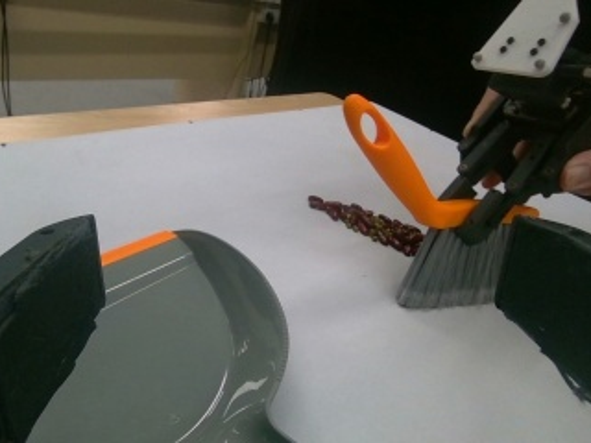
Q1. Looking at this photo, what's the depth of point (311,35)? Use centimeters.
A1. 142.4 centimeters

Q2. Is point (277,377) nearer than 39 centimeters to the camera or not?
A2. yes

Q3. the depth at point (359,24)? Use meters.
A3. 1.238 meters

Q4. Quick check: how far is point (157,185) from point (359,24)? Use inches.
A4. 43.5 inches

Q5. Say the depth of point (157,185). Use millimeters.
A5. 341 millimeters

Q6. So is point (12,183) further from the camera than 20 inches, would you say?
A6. no

